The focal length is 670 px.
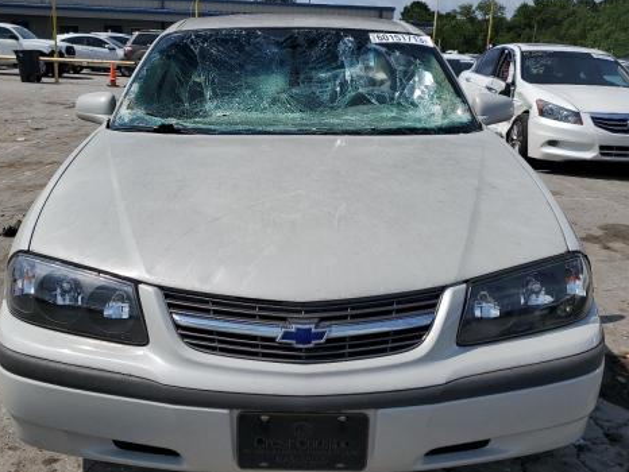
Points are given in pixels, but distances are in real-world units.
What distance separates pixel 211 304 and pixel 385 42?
2.19 meters

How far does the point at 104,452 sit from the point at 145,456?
120 mm

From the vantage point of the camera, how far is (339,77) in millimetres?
3336

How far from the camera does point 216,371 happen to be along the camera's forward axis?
1765 millimetres

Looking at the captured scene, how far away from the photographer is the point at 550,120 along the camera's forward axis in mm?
8015

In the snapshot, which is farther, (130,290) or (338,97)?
(338,97)

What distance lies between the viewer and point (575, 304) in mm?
2038

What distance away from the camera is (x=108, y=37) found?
30146 millimetres

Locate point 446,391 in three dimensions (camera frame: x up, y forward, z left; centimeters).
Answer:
(-42, 180, -35)

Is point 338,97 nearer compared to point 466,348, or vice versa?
point 466,348

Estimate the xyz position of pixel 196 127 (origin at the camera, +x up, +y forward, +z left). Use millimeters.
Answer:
(481, 2964, 525)

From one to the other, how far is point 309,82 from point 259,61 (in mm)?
285

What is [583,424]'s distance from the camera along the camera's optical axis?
2038 millimetres

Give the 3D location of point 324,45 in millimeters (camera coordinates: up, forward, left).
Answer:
(976, 3465, -49)

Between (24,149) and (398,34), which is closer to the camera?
(398,34)

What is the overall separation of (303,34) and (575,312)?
6.94ft

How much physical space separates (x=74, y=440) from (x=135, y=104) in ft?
5.77

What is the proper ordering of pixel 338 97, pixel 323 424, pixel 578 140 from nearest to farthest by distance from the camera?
1. pixel 323 424
2. pixel 338 97
3. pixel 578 140

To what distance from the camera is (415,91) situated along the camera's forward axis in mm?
3319

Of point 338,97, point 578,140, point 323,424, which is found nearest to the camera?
point 323,424

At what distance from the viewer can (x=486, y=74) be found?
10.2 m

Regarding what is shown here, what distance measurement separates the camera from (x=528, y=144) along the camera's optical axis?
323 inches

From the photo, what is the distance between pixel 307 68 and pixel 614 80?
6.92 meters
